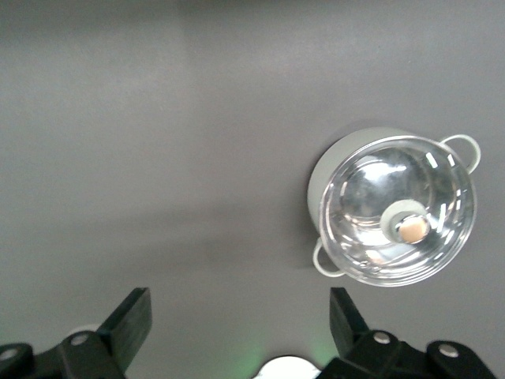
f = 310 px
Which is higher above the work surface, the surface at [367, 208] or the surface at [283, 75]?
surface at [367, 208]

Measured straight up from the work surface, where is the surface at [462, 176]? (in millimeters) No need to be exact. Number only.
101

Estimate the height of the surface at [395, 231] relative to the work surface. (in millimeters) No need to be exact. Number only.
175

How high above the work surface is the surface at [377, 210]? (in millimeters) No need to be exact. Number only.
35

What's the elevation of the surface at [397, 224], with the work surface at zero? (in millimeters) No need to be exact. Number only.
174

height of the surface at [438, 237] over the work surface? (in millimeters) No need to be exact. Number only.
106

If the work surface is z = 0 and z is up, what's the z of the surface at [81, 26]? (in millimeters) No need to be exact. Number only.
0

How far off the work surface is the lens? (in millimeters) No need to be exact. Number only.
573

